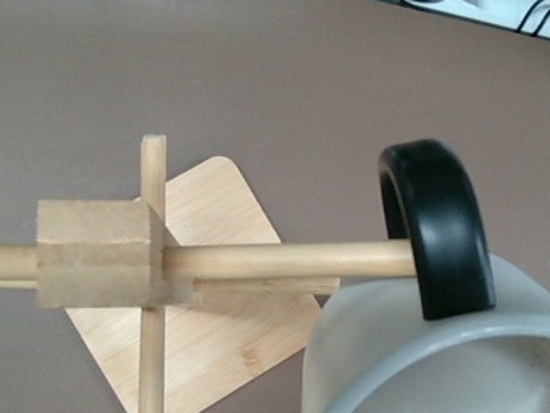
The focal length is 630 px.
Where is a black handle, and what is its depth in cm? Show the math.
Location: (442, 226)
Opposite edges: (415, 140), (454, 317)
Size in the image = √((454 - 415)² + (317 - 140)²) = 181 px
Physical size ≈ 4.0 cm
Depth = focal length · physical size / size in the image = 630 · 4.0 / 181 = 13.9 cm
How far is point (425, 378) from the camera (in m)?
0.201
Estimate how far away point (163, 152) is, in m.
0.257
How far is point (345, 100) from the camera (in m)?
0.507
